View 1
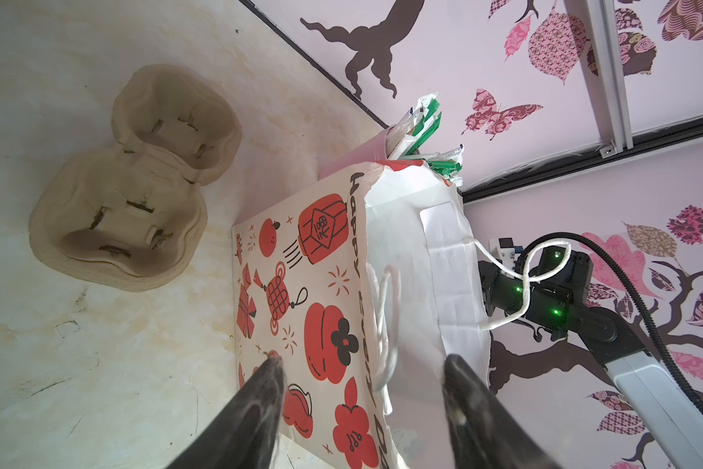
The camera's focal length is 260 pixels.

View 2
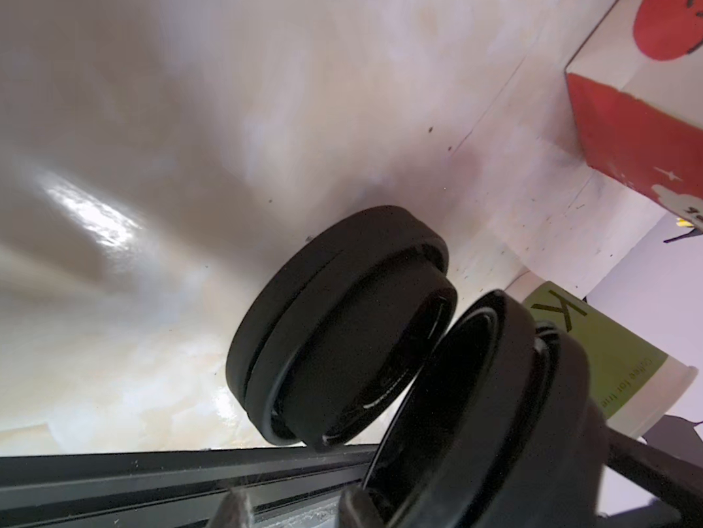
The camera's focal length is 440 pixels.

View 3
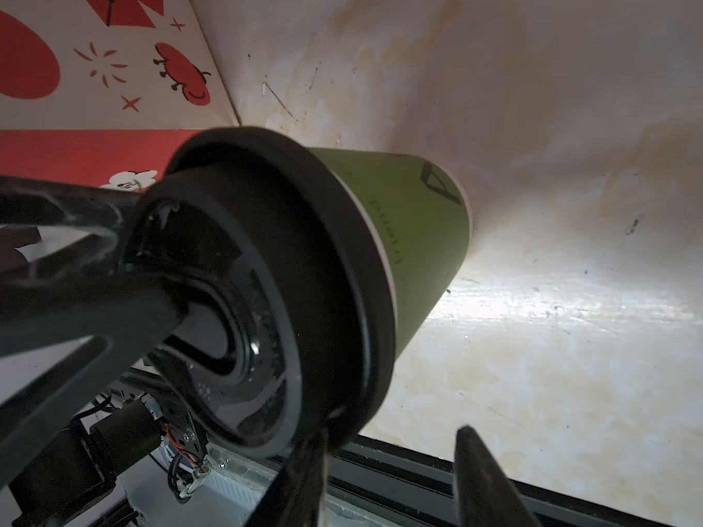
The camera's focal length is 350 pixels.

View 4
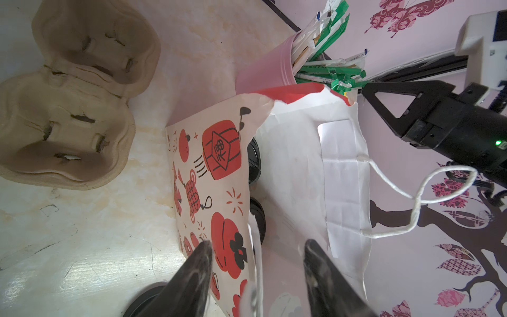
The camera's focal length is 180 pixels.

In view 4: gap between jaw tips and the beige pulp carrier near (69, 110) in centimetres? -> around 27 cm
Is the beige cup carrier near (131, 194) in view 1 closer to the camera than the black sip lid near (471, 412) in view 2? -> no
